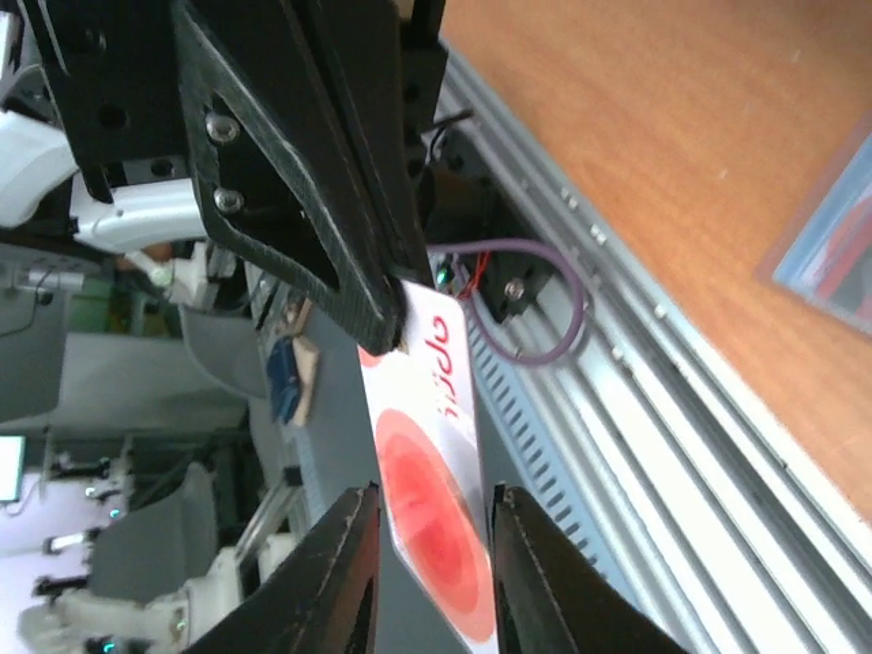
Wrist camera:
The forward offset of the sleeved red-and-white credit card from the gripper's fingertips along the approach axis is 2 cm.
